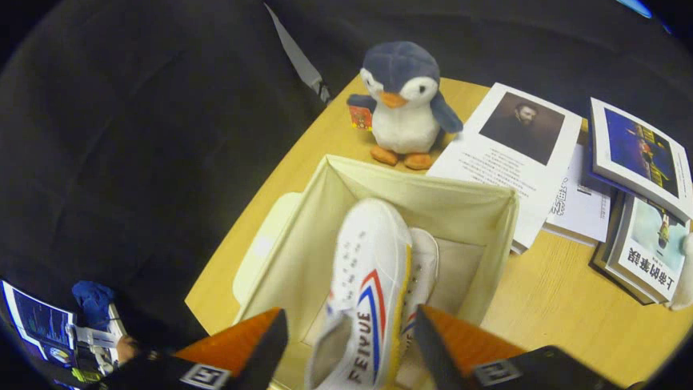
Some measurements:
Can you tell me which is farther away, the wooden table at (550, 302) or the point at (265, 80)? The point at (265, 80).
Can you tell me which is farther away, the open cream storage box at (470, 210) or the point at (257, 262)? The point at (257, 262).
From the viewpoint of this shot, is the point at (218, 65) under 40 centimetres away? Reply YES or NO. NO.
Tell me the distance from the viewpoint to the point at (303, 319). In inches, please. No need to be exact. 12 inches.
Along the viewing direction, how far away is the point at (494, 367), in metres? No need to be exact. 0.06 metres.
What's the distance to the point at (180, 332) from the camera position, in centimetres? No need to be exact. 86 centimetres.
